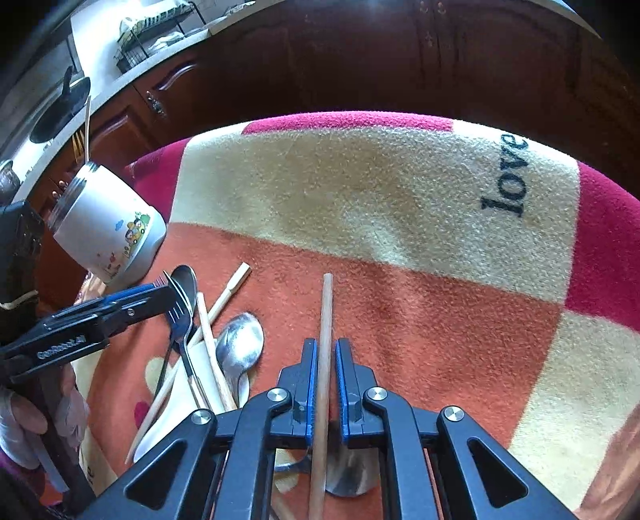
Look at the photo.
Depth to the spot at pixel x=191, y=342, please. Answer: Approximately 15.0 cm
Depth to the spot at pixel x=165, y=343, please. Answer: Approximately 16.2 cm
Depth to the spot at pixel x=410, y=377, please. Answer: Approximately 10.7 cm
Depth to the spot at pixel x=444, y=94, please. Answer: Approximately 50.3 cm
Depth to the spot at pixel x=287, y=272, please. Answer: Approximately 15.3 cm
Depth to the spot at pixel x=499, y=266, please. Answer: Approximately 10.0 cm
